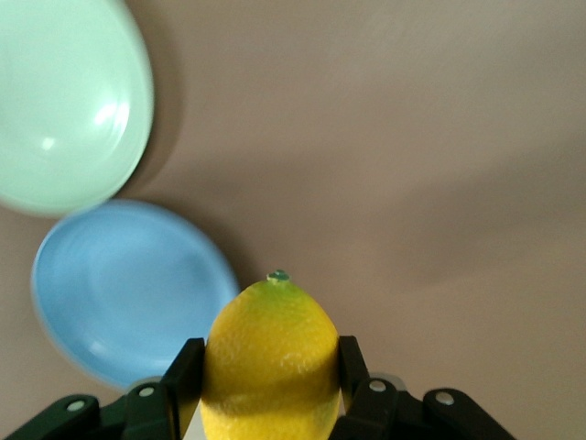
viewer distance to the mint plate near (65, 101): 28.7 cm.
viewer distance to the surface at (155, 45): 27.3 cm.
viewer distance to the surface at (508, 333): 31.6 cm.
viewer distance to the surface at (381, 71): 26.1 cm.
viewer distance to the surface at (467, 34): 24.8 cm.
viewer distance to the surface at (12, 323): 37.2 cm.
